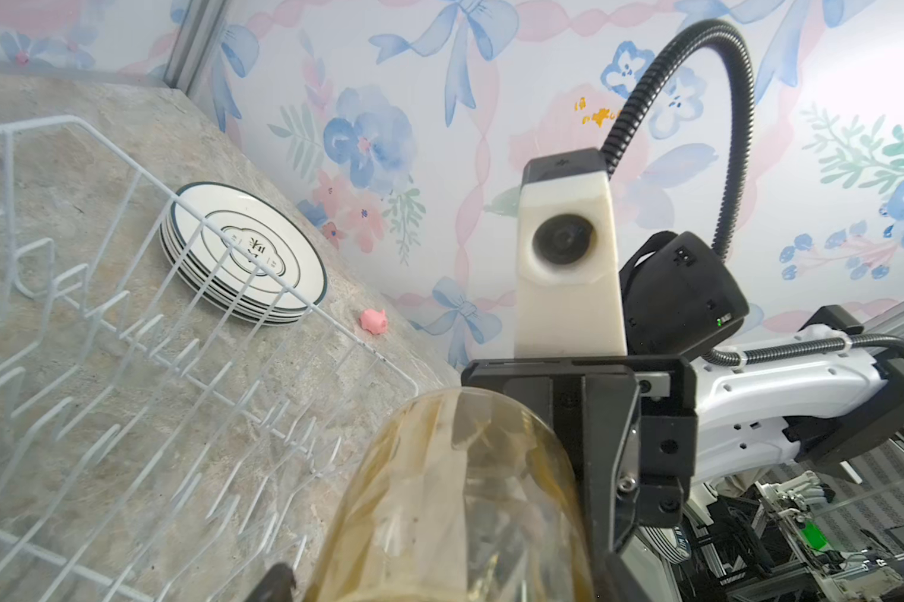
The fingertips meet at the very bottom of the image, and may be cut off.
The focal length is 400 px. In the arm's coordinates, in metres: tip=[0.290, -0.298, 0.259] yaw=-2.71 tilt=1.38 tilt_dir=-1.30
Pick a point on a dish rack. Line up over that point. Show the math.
Dish rack: at (114, 444)
Spot straight below the gripper: below the picture
Offset right in the picture ≈ -0.088 m
Offset up in the picture ≈ 0.148 m
Picture right, in the arm's axes = (cos(yaw), sin(yaw)) = (cos(-2.71), sin(-2.71)) = (-0.908, -0.418)
Picture up, in the arm's axes = (-sin(yaw), cos(yaw)) = (0.418, -0.908)
Move = offset right × picture right + offset up × picture up = -0.088 × (-0.908, -0.418) + 0.148 × (0.418, -0.908) = (0.142, -0.098) m
Target = tip + move = (0.290, -0.298) + (0.142, -0.098) = (0.432, -0.396) m
Length of the move = √(0.142² + (-0.098)²) = 0.173 m
Lined up before the move (within 0.02 m)? 0.173 ≥ 0.02, so no
